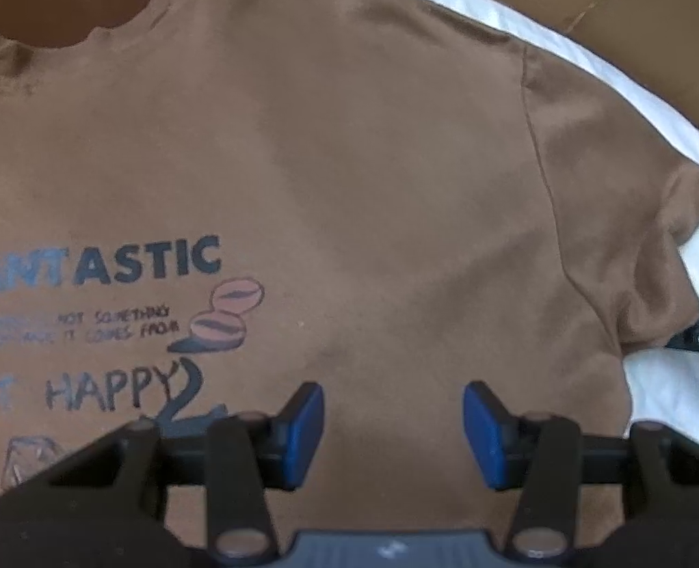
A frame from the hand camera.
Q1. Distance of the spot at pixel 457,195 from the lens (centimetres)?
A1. I'd estimate 23 cm.

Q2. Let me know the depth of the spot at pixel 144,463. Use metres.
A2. Roughly 0.08 m from the viewpoint.

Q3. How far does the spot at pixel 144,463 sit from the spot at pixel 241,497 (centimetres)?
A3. 2 cm or so.

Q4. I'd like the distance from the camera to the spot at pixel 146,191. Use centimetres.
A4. It's about 18 cm away.

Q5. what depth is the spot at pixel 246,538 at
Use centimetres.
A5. Looks like 6 cm.

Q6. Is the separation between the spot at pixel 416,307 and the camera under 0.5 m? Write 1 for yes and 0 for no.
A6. 1

